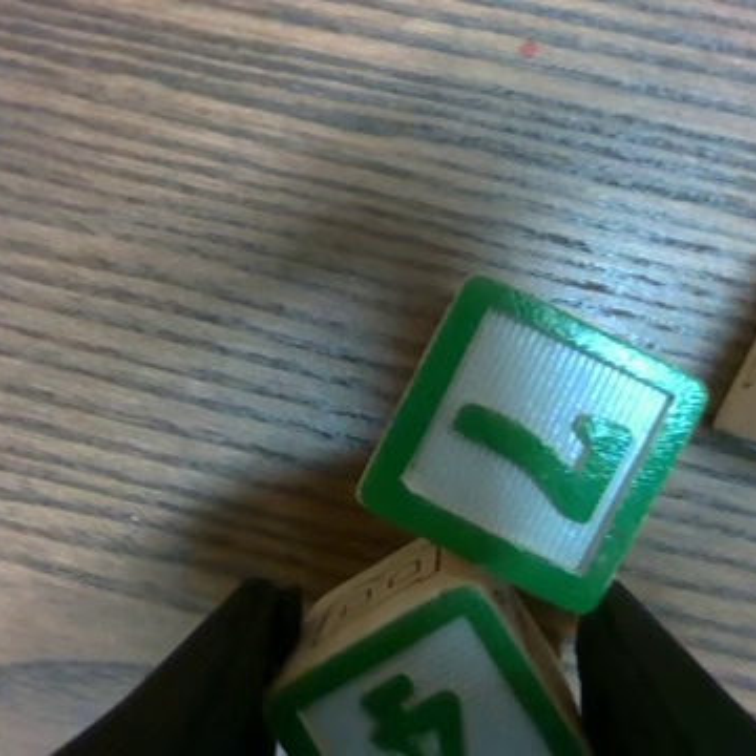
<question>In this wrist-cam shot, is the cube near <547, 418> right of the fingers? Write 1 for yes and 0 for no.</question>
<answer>1</answer>
